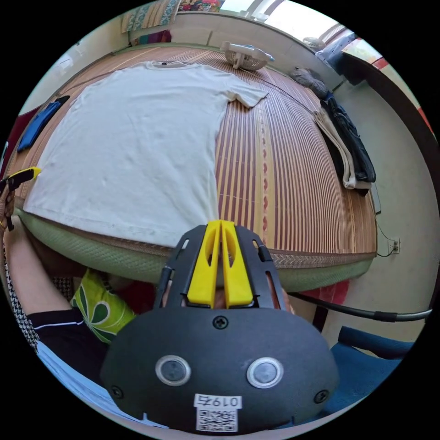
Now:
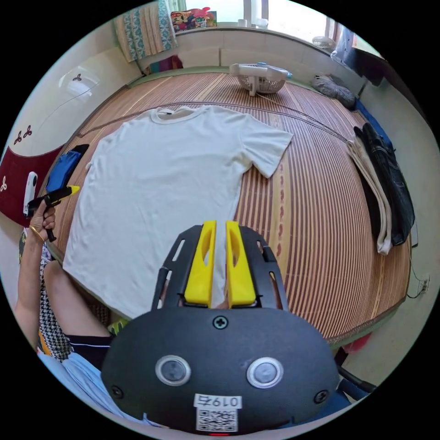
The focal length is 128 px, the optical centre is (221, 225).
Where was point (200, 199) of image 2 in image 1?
[193, 109]
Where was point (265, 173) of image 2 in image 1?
[247, 104]
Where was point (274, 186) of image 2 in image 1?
[254, 115]
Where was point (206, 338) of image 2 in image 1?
on the gripper
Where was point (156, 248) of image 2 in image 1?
[143, 141]
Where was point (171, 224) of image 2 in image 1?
[163, 123]
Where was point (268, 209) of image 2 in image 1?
[250, 125]
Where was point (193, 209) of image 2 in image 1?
[186, 114]
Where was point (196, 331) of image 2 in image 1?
on the gripper
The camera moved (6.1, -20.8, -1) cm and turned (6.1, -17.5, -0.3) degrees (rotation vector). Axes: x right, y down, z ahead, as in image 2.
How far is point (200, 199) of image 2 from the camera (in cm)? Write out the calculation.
Match in image 1: (193, 109)
Lens distortion: too large to triangulate
Estimated depth: about 29.7 cm
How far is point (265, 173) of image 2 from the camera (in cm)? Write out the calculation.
Match in image 1: (247, 104)
Lens distortion: too large to triangulate
Estimated depth: about 29.9 cm
